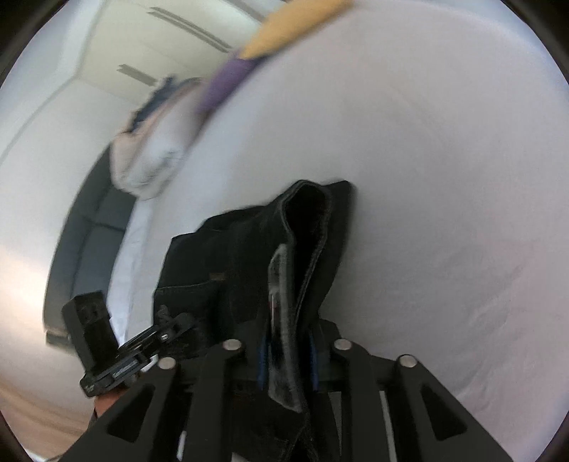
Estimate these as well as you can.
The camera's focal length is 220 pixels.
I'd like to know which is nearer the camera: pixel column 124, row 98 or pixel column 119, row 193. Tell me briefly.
Pixel column 119, row 193, I think.
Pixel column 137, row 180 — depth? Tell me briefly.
Pixel column 137, row 180 sits about 36 in away.
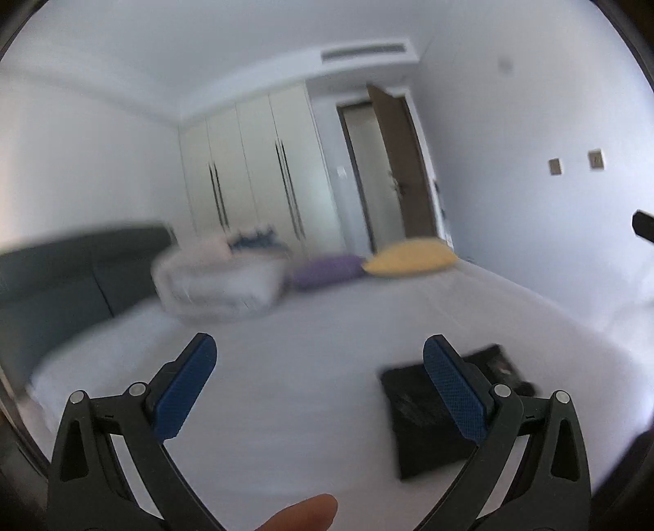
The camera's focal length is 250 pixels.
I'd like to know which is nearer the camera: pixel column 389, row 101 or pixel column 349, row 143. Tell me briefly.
Pixel column 389, row 101, I think.
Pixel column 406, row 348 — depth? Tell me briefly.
Pixel column 406, row 348 sits about 21 in away.
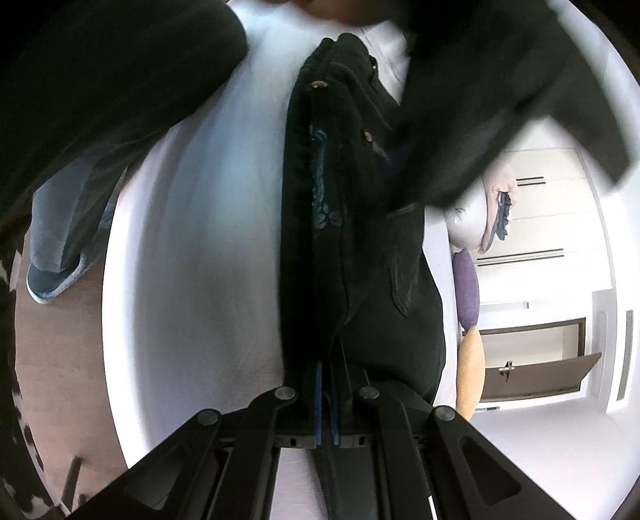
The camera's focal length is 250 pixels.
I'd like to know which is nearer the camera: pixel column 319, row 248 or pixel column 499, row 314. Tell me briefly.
Pixel column 319, row 248, I think.
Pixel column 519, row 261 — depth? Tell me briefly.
Pixel column 519, row 261 sits about 75 in away.
